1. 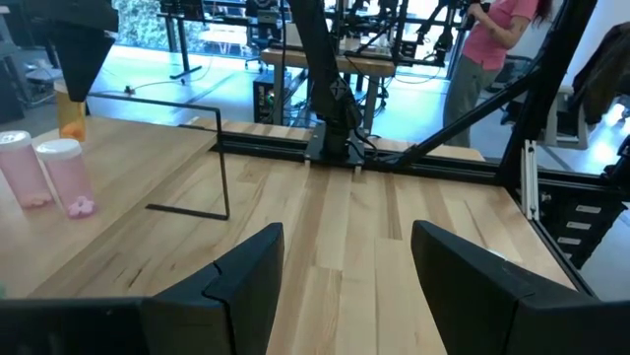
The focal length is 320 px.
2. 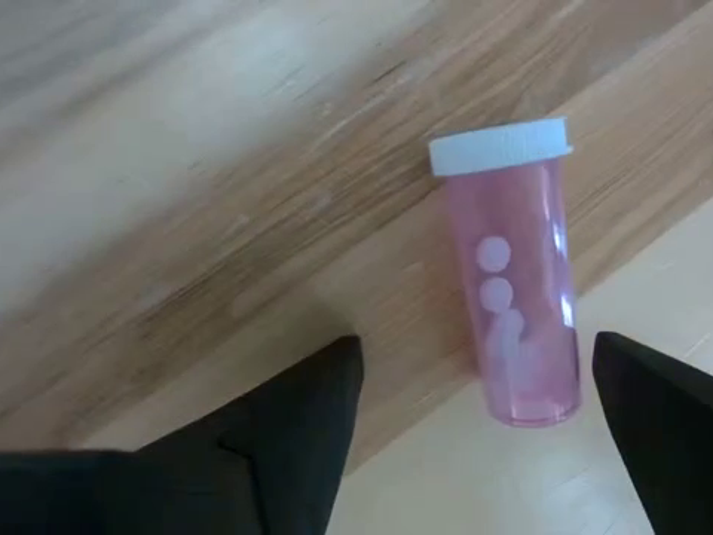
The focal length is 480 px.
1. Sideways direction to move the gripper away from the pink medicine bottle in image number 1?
Right
